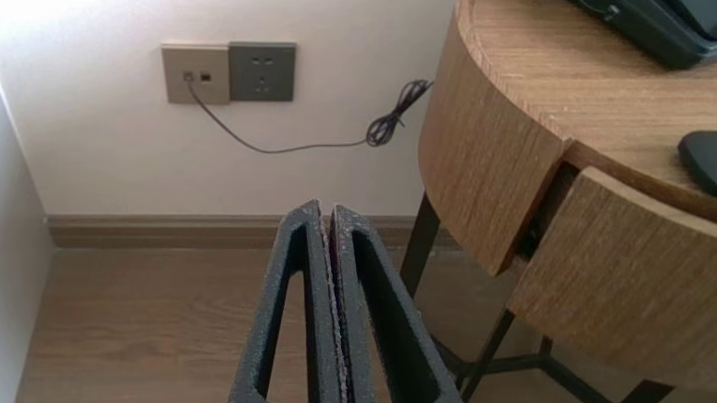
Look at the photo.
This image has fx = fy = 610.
Tell me how far into the scene pixel (270, 55) sits, measured from the camera. Answer in a sentence.
By my estimate, pixel (270, 55) is 0.774 m from the camera.

What's the depth to pixel (80, 170)? Answer in a sentence.
The camera is separated from pixel (80, 170) by 0.883 m.

I want to know how far pixel (17, 400) is from the camera. Answer in a sentence.
The estimated depth of pixel (17, 400) from the camera is 0.787 m.

i need the depth for pixel (412, 36)
Answer in a sentence.
By my estimate, pixel (412, 36) is 0.791 m from the camera.

Judging by depth only, is pixel (463, 107) nearer to the viewer than pixel (183, 286)? Reply YES or NO.
YES

How far is pixel (397, 86) from where the picture was taken? Answer in a sentence.
The estimated depth of pixel (397, 86) from the camera is 0.844 m.

